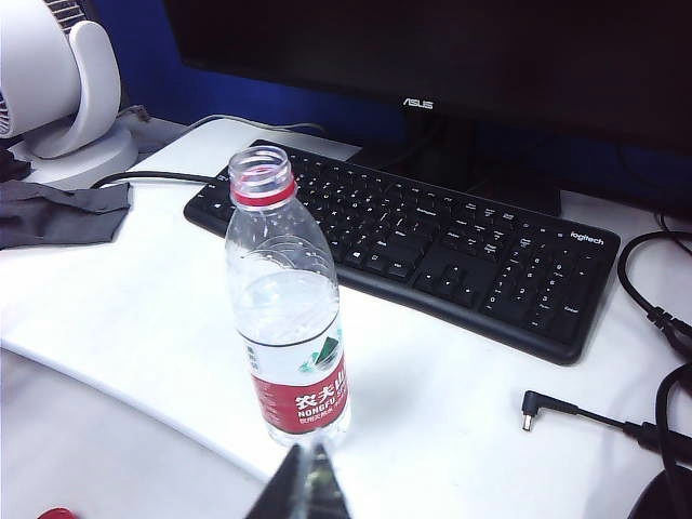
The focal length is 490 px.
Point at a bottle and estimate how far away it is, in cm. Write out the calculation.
Pixel: (282, 275)
Opposite edges: (232, 304), (337, 288)
Span in the image = sqrt((337 - 232)^2 + (304 - 288)^2) = 106 px
Real span ≈ 5.8 cm
Distance from the camera = focal length * real span / span in the image = 490 * 5.8 / 106 = 26.8 cm
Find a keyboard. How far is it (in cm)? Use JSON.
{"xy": [515, 275], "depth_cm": 44.3}
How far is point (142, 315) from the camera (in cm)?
47.1
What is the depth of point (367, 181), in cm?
55.6
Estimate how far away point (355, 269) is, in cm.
47.7
